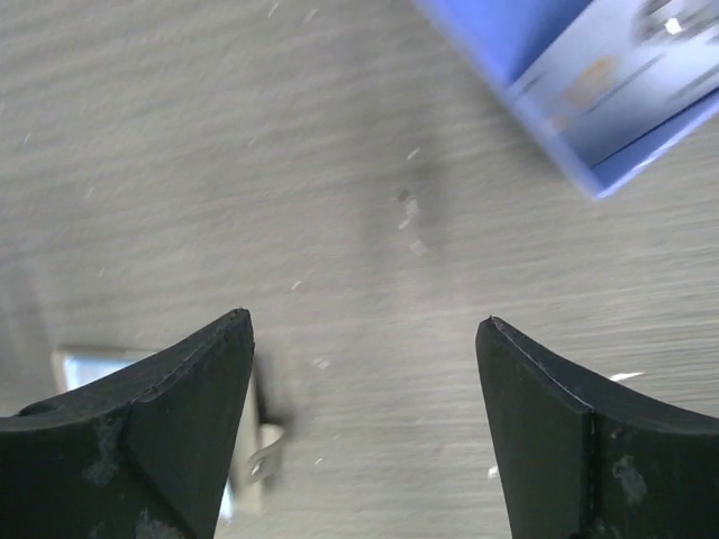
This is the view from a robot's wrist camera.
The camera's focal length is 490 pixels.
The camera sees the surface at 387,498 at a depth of 31 cm.
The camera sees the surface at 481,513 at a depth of 30 cm.
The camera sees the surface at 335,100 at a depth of 26 cm.
